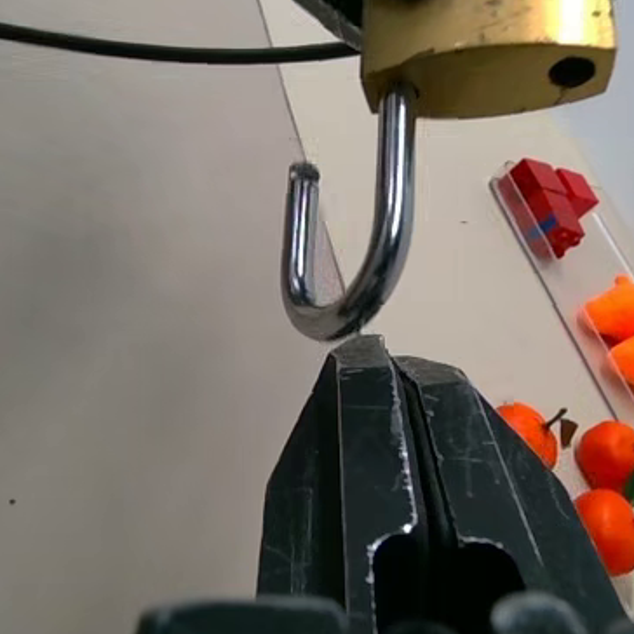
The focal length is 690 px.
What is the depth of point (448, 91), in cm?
10.2
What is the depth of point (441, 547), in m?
0.062
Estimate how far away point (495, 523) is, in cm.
6.2
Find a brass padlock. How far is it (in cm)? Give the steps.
Pixel: (514, 35)
Edge pixels: (364, 16), (612, 16)
Size in pixels = 612 − 364 = 248 px
True size ≈ 3.4 cm
Distance from the camera = focal length × true size ÷ size in pixels = 690 × 3.4 ÷ 248 = 9.5 cm
